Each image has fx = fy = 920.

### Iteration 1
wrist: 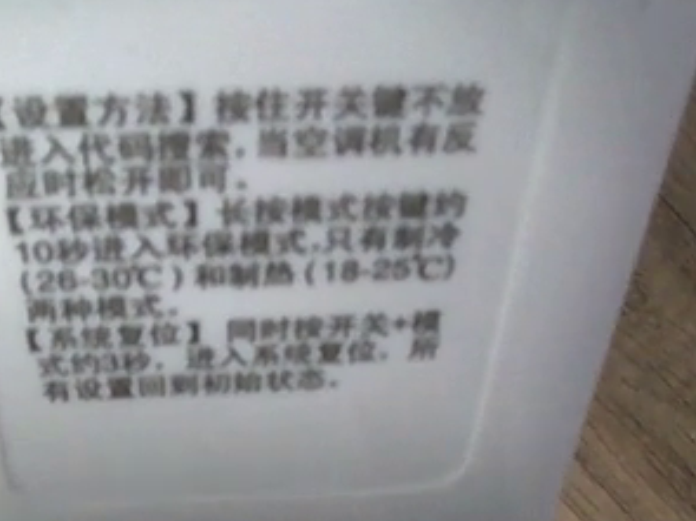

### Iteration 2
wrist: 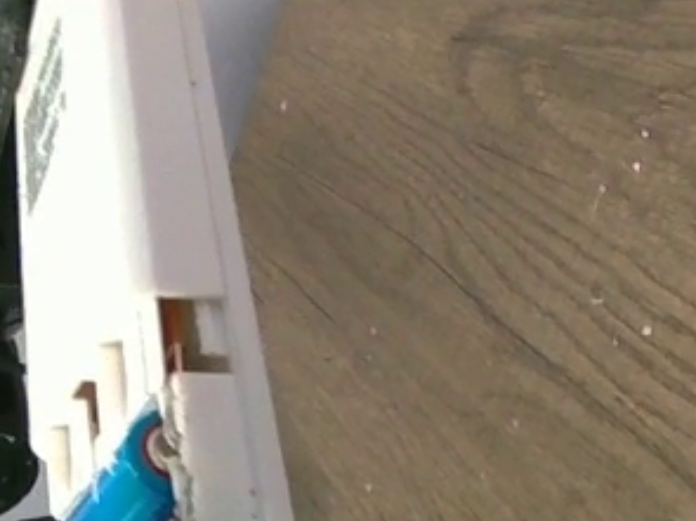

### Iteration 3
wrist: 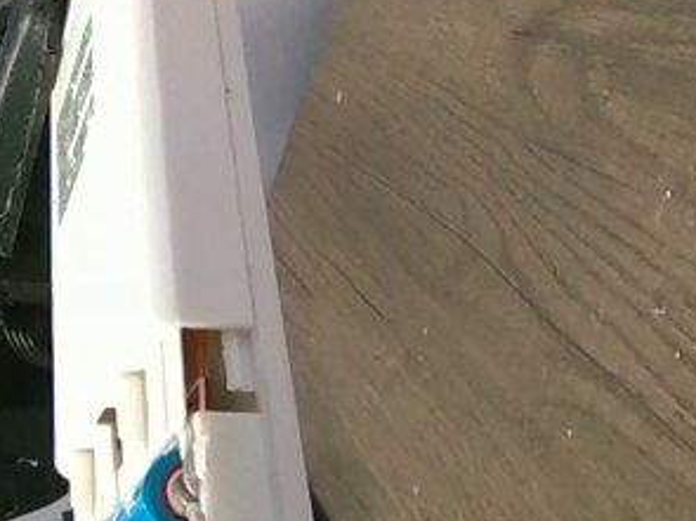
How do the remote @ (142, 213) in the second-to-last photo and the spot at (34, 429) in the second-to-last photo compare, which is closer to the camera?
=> remote @ (142, 213) in the second-to-last photo
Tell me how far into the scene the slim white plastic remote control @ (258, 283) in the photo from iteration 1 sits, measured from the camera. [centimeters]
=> 5.9
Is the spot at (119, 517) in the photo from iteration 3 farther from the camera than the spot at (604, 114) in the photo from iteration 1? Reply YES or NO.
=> YES
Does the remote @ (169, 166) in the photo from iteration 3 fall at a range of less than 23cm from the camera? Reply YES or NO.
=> YES
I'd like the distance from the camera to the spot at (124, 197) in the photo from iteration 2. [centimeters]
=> 11.0
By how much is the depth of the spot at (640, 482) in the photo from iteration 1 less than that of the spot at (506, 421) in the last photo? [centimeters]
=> 16.5
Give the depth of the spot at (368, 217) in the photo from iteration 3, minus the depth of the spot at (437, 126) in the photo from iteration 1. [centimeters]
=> 48.4
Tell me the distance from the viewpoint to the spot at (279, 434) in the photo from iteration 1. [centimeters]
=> 6.6
